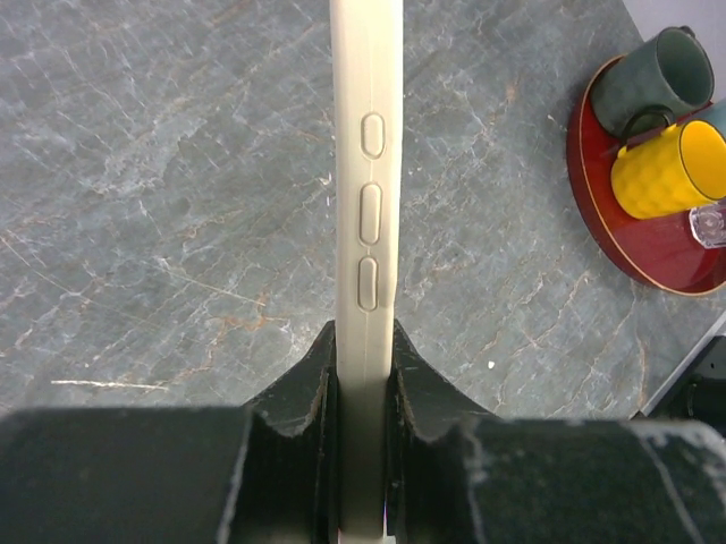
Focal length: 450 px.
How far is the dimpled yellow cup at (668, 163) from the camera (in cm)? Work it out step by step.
Actual size ~ 8.5 cm
Edge pixels: (661, 133), (680, 211)
Size in the image = sqrt((680 - 661)**2 + (211 - 133)**2) = 80 px
Depth = focal length * actual size / size in the image = 450 * 8.5 / 80 = 47.8 cm
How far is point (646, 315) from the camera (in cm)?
50.8
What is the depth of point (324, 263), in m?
0.37
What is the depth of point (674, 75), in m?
0.47
